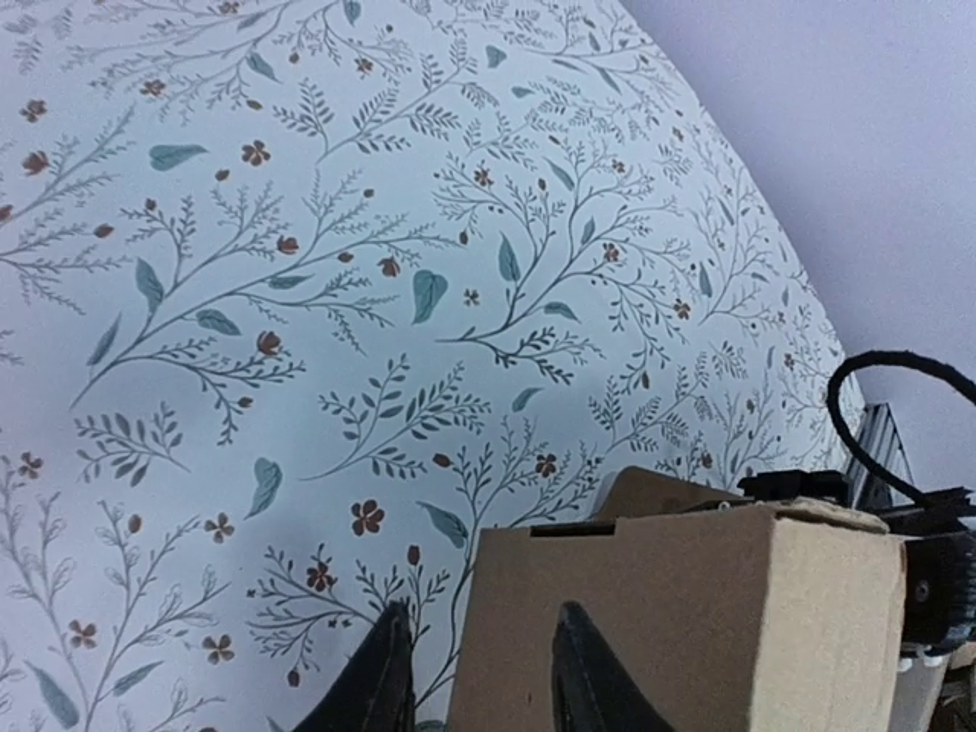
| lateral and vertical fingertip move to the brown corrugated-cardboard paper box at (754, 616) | 60 mm right, then 5 mm down |
